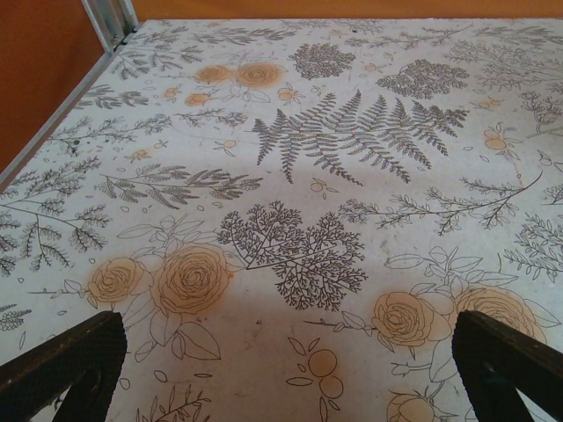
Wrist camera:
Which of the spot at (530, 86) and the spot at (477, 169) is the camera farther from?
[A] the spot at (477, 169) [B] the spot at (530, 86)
[B] the spot at (530, 86)
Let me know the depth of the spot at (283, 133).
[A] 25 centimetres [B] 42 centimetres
[A] 25 centimetres
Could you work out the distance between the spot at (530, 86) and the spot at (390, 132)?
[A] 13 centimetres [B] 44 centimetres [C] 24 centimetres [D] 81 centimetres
[A] 13 centimetres
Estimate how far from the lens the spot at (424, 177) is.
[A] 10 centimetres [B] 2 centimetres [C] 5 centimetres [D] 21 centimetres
[D] 21 centimetres
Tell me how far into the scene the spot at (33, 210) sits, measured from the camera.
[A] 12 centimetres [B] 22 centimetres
[B] 22 centimetres
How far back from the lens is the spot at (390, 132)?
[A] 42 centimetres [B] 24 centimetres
[B] 24 centimetres
